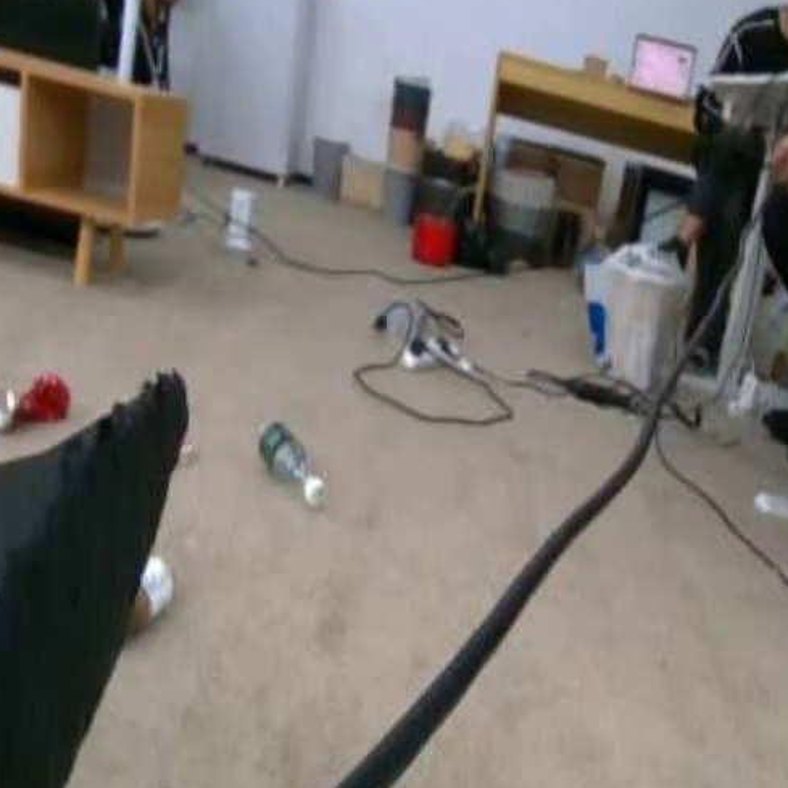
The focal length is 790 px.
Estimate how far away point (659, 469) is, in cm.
181.7
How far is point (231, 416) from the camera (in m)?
1.502
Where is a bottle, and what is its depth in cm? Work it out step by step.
Pixel: (286, 460)
Edges: (267, 428), (314, 506)
Size in pixels = √((314 - 267)² + (506 - 428)²) = 91 px
True size ≈ 14.6 cm
Depth = focal length × true size / size in pixels = 790 × 14.6 / 91 = 126.7 cm
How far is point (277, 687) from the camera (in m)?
0.869
